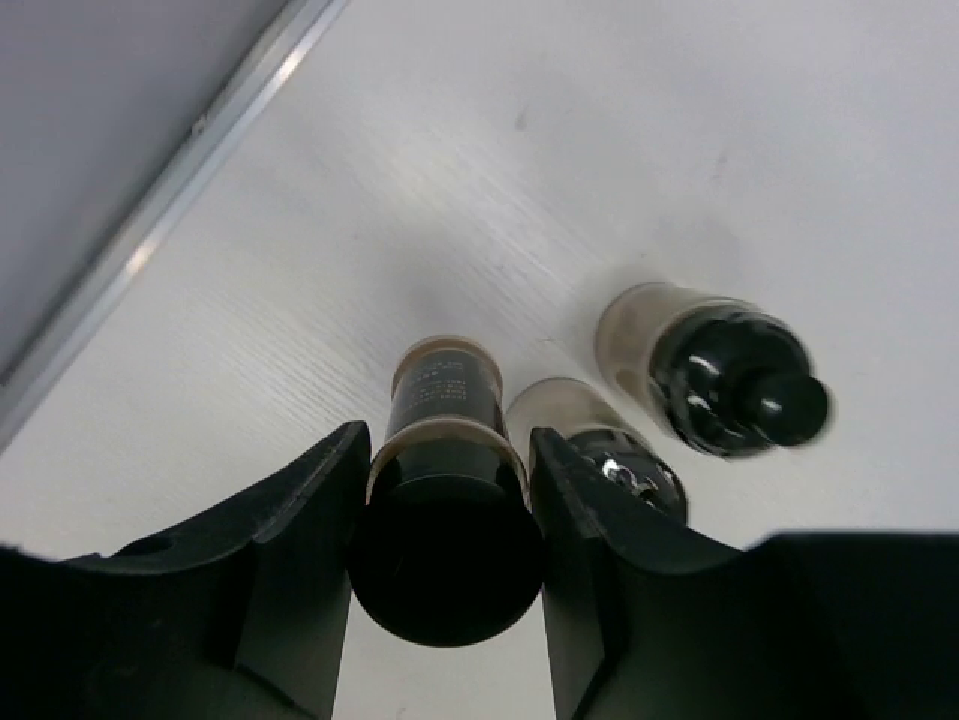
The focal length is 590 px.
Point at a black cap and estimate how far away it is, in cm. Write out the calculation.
Location: (737, 390)
Edges: (668, 419), (805, 350)
Size in the image = sqrt((805 - 668)**2 + (419 - 350)**2) = 153 px
Actual size ~ 5.5 cm
Distance from the camera = focal length * actual size / size in the image = 590 * 5.5 / 153 = 21.2 cm
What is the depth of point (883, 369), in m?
0.344
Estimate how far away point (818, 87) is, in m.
0.310
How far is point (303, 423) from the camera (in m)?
0.328
